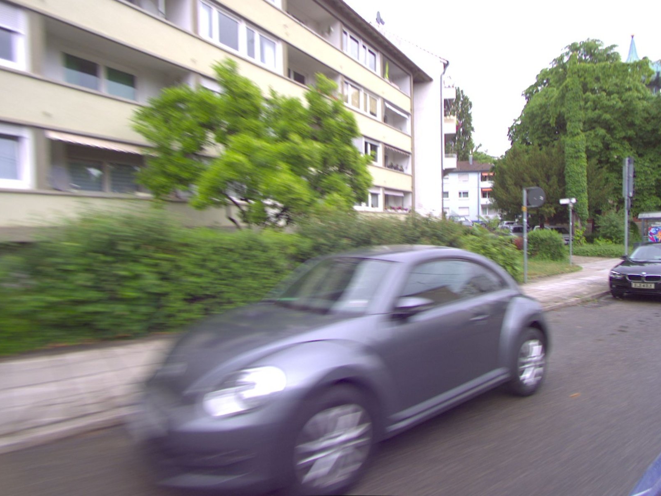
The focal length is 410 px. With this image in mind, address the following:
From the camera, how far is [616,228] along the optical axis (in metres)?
24.4

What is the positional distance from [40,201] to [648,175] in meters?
34.2

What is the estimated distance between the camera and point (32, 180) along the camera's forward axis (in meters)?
10.5

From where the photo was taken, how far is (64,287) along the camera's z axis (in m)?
5.58

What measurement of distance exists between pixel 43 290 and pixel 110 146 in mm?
7712

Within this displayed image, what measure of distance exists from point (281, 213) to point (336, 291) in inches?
360

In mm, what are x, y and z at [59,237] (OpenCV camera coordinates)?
(-3892, -150, 6100)

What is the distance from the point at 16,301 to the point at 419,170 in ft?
97.6

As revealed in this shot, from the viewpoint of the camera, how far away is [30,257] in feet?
18.1

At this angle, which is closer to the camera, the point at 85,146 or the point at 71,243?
the point at 71,243

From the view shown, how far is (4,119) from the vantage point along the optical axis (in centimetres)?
998

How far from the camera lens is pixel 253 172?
9.10 meters

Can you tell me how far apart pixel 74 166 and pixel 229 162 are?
7.14 m

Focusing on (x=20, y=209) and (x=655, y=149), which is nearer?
(x=20, y=209)

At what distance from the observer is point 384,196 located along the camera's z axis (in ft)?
86.1

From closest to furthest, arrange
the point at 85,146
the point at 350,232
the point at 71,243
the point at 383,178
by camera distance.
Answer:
the point at 71,243
the point at 350,232
the point at 85,146
the point at 383,178

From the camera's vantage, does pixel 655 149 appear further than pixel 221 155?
Yes

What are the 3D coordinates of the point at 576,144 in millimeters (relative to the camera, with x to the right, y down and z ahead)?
(15444, -6225, 24909)

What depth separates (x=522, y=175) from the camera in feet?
93.4

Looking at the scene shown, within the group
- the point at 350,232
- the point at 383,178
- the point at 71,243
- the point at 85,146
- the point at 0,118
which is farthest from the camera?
the point at 383,178

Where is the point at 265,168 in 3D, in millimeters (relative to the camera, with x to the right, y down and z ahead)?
(-1449, -1716, 9267)

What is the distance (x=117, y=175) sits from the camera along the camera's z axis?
1392 cm

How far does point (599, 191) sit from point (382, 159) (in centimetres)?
1448
